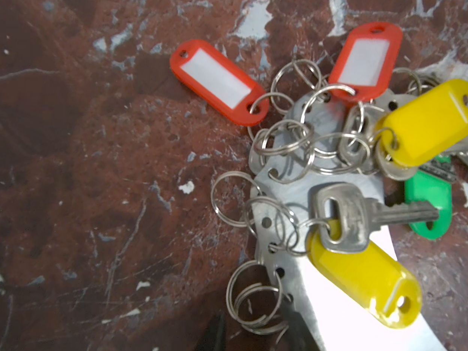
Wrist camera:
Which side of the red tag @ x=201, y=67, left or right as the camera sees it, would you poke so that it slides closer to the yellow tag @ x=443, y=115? left
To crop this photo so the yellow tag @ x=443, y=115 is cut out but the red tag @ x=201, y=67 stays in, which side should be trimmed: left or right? right
